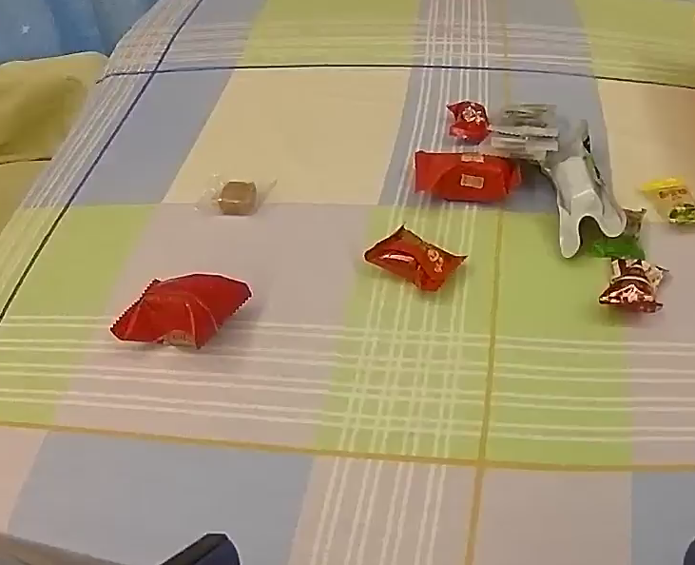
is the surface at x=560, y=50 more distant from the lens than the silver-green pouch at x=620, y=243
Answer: Yes
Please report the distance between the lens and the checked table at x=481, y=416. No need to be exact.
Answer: 335 mm
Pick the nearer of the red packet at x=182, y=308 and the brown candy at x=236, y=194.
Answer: The red packet
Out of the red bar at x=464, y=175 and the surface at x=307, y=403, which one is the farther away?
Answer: The red bar at x=464, y=175
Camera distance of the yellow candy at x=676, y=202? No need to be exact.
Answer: 409 mm
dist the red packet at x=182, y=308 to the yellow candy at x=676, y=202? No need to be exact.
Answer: 300 mm
